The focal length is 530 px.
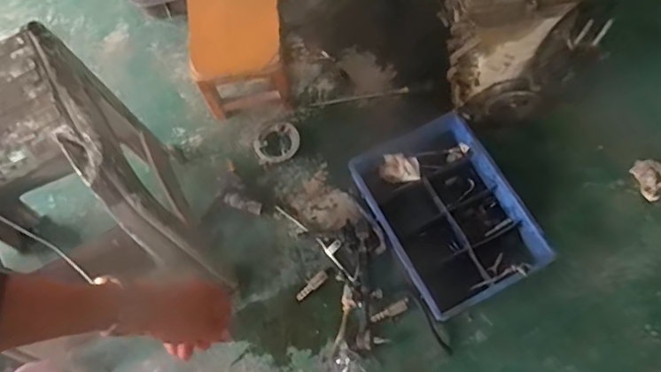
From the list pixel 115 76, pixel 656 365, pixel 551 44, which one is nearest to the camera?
pixel 551 44

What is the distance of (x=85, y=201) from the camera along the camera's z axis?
137.3 cm

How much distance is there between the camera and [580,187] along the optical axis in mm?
1362

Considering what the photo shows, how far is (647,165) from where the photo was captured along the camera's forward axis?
131.2 cm

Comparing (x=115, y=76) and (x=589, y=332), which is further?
(x=115, y=76)

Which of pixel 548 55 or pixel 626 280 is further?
pixel 626 280

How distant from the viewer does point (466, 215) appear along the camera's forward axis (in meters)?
1.325

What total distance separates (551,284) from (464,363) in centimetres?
29.1

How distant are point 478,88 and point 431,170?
0.228 metres

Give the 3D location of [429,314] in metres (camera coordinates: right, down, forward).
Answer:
(0.230, 0.300, 1.223)

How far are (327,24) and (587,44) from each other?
2.783 feet

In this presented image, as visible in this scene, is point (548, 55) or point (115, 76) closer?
point (548, 55)

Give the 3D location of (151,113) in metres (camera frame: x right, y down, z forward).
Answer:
(-0.511, -0.206, 1.496)

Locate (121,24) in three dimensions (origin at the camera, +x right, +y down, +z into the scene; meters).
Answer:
(-0.618, -0.479, 1.558)

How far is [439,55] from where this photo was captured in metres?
1.539

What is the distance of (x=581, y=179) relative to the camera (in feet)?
4.496

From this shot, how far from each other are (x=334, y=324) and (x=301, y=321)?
0.080 m

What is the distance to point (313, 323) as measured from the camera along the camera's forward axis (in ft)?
4.106

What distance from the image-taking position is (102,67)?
1.545 meters

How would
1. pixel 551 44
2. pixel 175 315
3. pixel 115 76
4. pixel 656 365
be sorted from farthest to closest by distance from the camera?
pixel 115 76 → pixel 656 365 → pixel 551 44 → pixel 175 315

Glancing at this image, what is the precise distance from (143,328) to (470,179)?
0.975 meters

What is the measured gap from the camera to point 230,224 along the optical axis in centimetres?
133.2

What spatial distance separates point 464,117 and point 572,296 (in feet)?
1.632
